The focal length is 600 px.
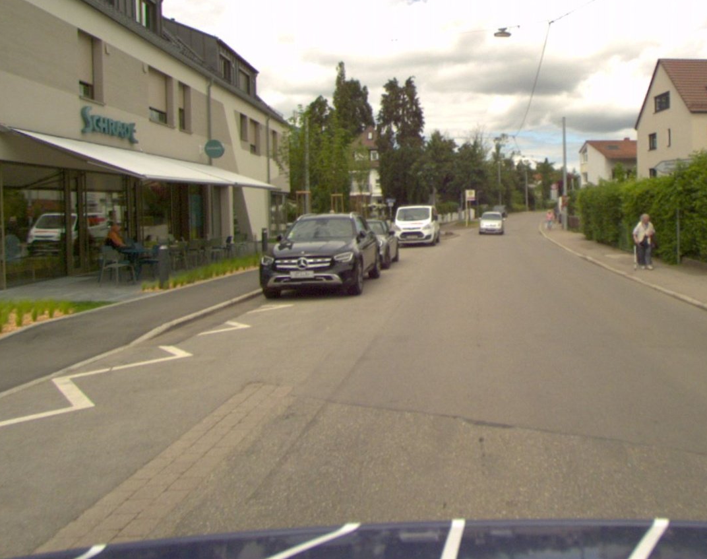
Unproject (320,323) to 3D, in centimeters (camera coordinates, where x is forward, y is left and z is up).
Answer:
(983, 42, -65)

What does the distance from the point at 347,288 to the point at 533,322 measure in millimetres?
3699

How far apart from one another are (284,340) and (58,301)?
6334mm

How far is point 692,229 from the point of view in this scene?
47.1 feet

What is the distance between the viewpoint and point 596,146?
69279mm

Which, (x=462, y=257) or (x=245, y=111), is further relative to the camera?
(x=245, y=111)

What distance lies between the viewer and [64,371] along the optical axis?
7688mm

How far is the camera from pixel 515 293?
40.5 feet

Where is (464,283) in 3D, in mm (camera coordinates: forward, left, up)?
(14205, -2760, -91)

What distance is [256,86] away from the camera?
114 ft

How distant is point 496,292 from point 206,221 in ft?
50.6

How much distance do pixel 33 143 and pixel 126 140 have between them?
4.96 metres

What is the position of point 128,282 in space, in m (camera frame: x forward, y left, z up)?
(15.76, 5.20, 0.00)

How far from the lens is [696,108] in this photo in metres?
37.3

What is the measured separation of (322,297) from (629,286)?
7.22m

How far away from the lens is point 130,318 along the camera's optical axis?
10695mm

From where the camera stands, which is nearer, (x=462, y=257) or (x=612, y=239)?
(x=462, y=257)

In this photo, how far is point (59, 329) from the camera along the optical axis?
9.90m

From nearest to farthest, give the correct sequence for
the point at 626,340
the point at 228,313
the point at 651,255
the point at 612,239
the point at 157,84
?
the point at 626,340 < the point at 228,313 < the point at 651,255 < the point at 157,84 < the point at 612,239

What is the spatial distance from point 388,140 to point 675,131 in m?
25.1

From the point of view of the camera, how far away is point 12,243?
14.7 m

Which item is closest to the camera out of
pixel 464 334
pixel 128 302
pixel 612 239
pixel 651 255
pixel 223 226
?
pixel 464 334
